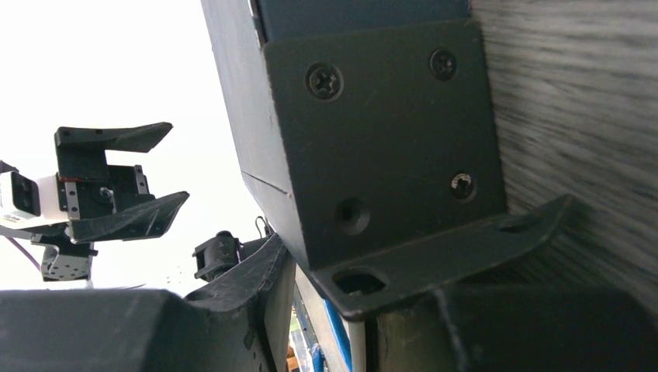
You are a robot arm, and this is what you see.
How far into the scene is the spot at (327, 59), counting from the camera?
5.7 centimeters

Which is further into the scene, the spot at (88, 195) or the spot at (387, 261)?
The spot at (88, 195)

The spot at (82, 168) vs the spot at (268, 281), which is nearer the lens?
The spot at (268, 281)

